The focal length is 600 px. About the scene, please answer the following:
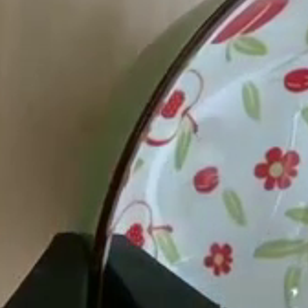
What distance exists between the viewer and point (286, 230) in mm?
172

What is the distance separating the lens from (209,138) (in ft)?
0.496

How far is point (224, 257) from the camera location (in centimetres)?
16.1

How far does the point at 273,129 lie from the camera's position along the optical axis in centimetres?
16.3

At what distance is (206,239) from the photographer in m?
0.157

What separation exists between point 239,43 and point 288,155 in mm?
40

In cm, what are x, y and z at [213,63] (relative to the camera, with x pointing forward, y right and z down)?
(14.2, 1.3, -2.1)

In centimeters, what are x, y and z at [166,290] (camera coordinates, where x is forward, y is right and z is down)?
(8.3, 0.1, 1.9)

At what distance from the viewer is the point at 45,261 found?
0.090 meters

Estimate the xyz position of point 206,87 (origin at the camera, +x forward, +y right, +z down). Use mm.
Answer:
(144, 11, -16)

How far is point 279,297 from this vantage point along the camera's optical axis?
166mm

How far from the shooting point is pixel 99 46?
0.159 meters

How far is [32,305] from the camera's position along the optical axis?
7.3 centimetres

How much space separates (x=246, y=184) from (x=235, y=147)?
12 mm
